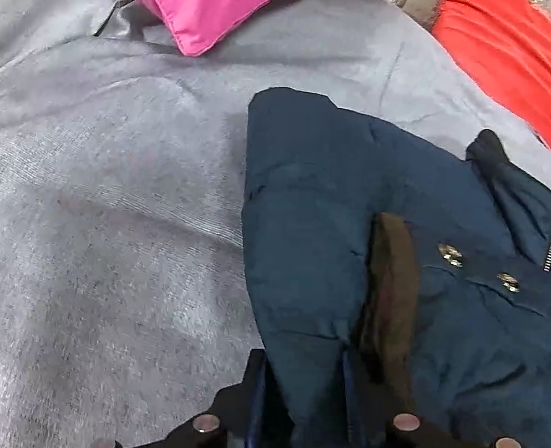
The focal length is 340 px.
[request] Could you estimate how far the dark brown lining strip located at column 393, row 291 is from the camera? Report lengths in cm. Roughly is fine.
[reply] 13 centimeters.
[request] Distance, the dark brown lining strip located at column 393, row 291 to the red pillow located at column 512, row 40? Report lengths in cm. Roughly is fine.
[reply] 71 centimeters.
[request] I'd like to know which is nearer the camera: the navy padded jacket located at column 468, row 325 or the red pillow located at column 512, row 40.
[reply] The navy padded jacket.
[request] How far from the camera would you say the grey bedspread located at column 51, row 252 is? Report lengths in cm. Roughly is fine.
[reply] 15 centimeters.
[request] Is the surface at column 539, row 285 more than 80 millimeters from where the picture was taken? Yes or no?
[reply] Yes.
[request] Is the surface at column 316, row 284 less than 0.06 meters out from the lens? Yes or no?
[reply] No.
